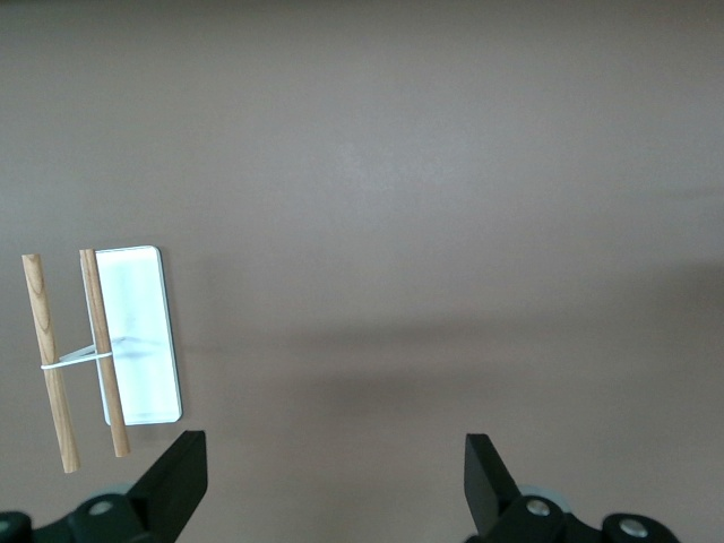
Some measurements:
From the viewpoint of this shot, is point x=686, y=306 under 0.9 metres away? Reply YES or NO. YES
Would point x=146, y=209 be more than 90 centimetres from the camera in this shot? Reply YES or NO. NO
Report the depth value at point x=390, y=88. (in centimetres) 53.2 centimetres
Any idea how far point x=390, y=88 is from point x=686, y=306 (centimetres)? 45.2 centimetres
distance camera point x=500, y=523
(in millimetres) 100 millimetres
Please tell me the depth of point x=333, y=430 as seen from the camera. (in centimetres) 58.3 centimetres
